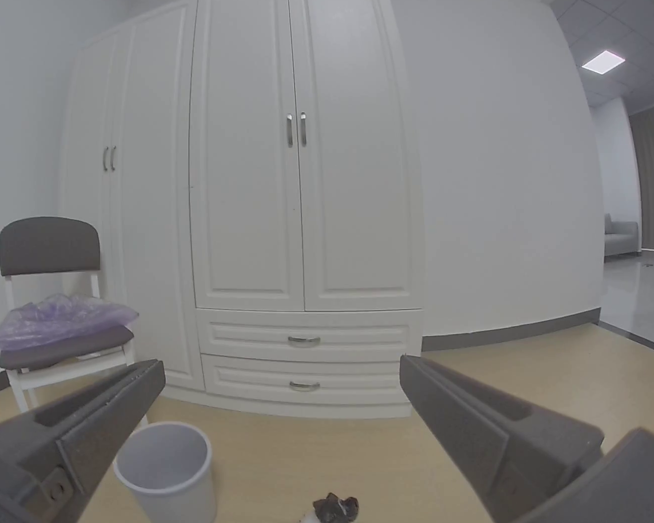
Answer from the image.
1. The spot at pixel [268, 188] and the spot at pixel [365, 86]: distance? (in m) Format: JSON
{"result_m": 0.48}
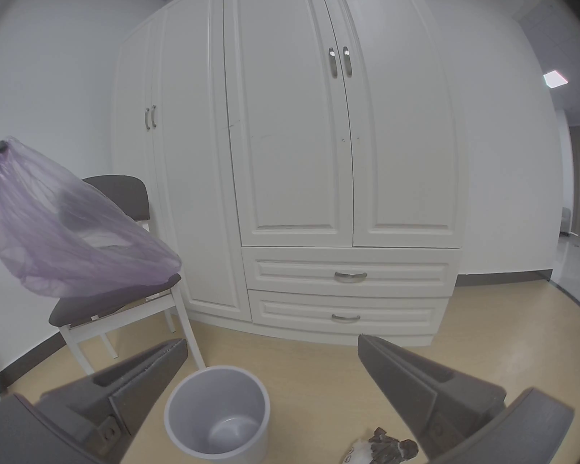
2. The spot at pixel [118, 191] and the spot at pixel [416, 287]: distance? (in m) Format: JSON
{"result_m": 1.18}
